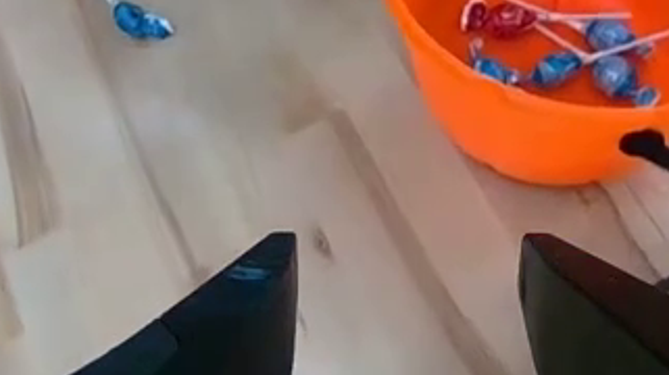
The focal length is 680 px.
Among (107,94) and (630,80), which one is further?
(107,94)

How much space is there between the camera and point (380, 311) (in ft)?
1.189

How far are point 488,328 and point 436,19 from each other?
16.7 centimetres

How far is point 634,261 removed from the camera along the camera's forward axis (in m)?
0.348

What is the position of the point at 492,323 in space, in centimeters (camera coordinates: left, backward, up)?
(-8.2, -35.1, -7.0)

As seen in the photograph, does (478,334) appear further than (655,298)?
Yes

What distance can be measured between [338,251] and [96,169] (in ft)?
0.519

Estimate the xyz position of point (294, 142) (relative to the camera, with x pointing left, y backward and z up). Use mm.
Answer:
(23, -401, 27)

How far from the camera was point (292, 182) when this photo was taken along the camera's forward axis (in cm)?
39.4

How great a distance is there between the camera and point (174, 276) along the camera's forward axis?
38.7 cm

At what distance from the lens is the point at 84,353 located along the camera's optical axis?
15.01 inches

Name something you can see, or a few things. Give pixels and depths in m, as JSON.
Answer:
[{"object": "orange bucket", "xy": [563, 46], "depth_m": 0.382}]

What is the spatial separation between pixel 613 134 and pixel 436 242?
135 millimetres

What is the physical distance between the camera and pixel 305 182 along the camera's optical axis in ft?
1.287

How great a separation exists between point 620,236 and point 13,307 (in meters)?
0.339

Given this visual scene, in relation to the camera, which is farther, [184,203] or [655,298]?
[184,203]

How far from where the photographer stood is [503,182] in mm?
372

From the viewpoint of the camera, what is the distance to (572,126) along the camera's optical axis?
248mm
